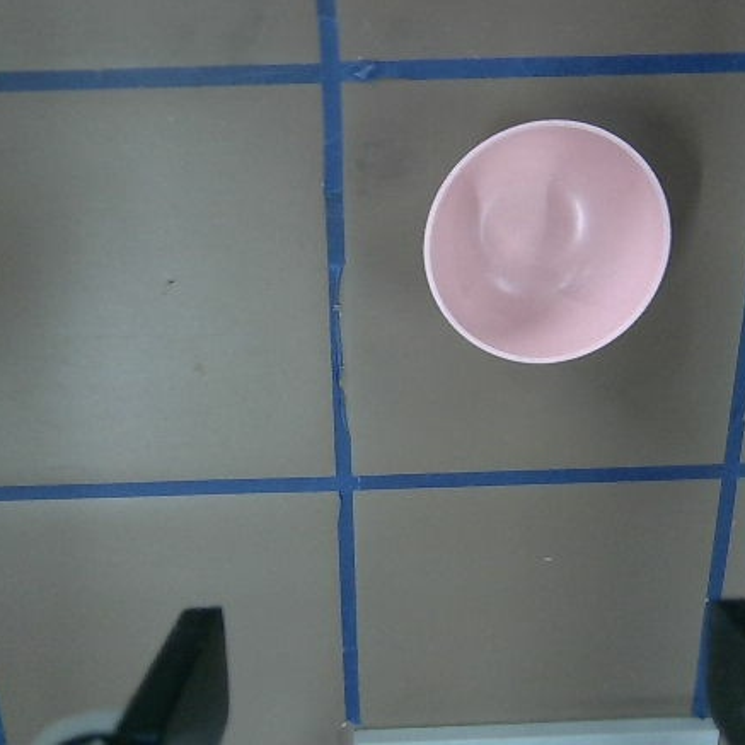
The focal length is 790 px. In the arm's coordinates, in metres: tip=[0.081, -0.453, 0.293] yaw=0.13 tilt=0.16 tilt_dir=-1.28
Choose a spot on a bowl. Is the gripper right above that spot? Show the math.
Bowl: at (548, 229)
Spot straight below the gripper: (413, 307)
Error right in the image: about 0.074 m
Error up in the image: about 0.043 m
Image right, in the arm's axes = (cos(yaw), sin(yaw)) = (cos(0.13), sin(0.13)) = (0.992, 0.130)
Image up, in the arm's axes = (-sin(yaw), cos(yaw)) = (-0.130, 0.992)
Move = error right * image right + error up * image up = 0.074 * (0.992, 0.130) + 0.043 * (-0.130, 0.992) = (0.068, 0.052) m
New position = tip + move = (0.081, -0.453) + (0.068, 0.052) = (0.149, -0.401) m
Distance to move = sqrt(0.068^2 + 0.052^2) = 0.086 m
Lined up (within 0.02 m)? 0.086 >= 0.02, so no
